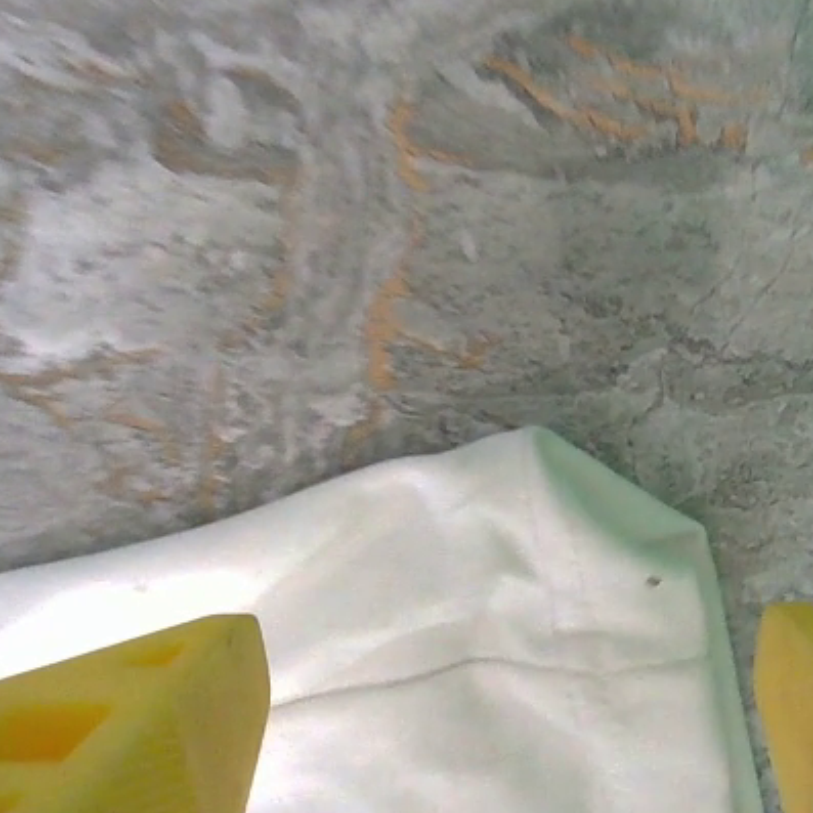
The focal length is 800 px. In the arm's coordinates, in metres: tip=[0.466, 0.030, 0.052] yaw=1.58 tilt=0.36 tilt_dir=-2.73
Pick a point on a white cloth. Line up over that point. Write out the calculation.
White cloth: pixel (492, 619)
Going straight down, the gripper lands at: (542, 540)
Offset right in the picture: about -0.008 m
Offset up in the picture: about -0.015 m
Picture right, in the arm's axes = (cos(yaw), sin(yaw)) = (cos(1.58), sin(1.58)) = (-0.009, 1.000)
Picture up, in the arm's axes = (-sin(yaw), cos(yaw)) = (-1.000, -0.009)
Move = offset right * picture right + offset up * picture up = -0.008 * (-0.009, 1.000) + (-0.015) * (-1.000, -0.009) = (0.015, -0.008) m
Goal = tip + move = (0.466, 0.030) + (0.015, -0.008) = (0.481, 0.022) m
Length of the move = sqrt(0.015^2 + (-0.008)^2) = 0.017 m
Lined up before the move (within 0.02 m)? 0.017 < 0.02, so yes
